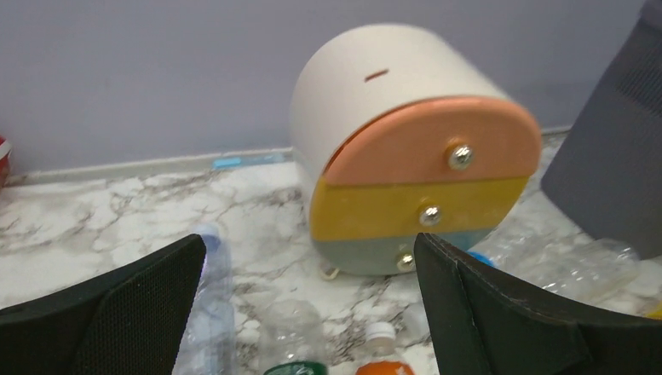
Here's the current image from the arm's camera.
How far does the surface at column 136, row 325 lie from the point of view of this shot? Answer in inches. Around 3.7 inches
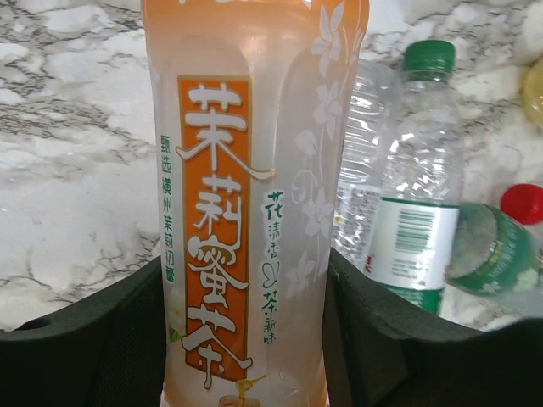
How far does the surface at column 532, row 99 lie from the point of view of this shot? Answer in inches. Around 11.7 inches
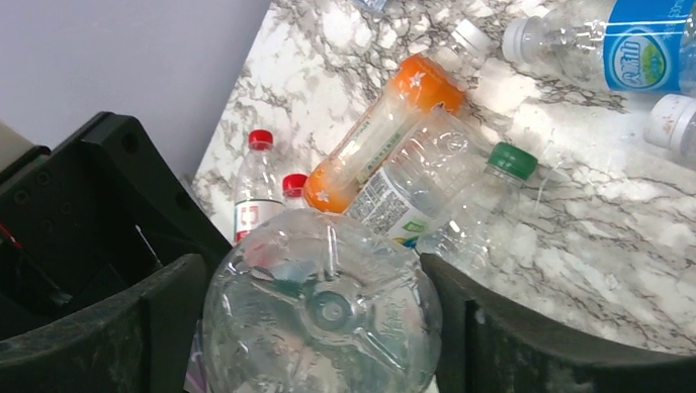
How far does the surface at column 231, row 228 lie from the point of view of this shot? Answer in inches. Around 25.5 inches
